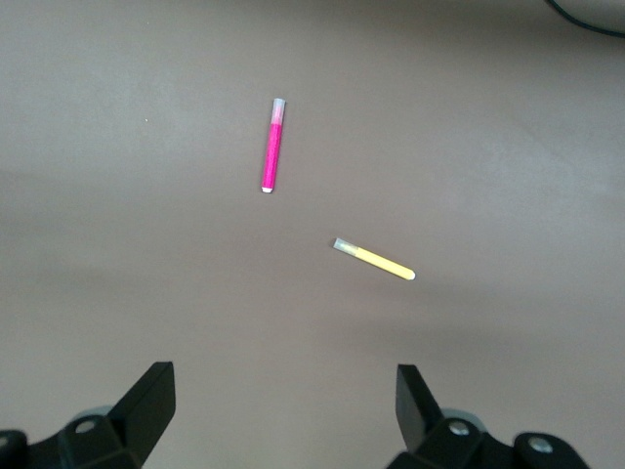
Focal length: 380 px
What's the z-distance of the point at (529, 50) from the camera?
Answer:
Approximately 54.0 centimetres.
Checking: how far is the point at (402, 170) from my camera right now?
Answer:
The camera is 56.0 centimetres from the point at (402, 170).
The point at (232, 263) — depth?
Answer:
Its depth is about 57.4 centimetres.
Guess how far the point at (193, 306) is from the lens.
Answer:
58.2 centimetres or so.
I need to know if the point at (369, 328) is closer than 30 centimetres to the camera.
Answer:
No.
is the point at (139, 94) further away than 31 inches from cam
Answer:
No.
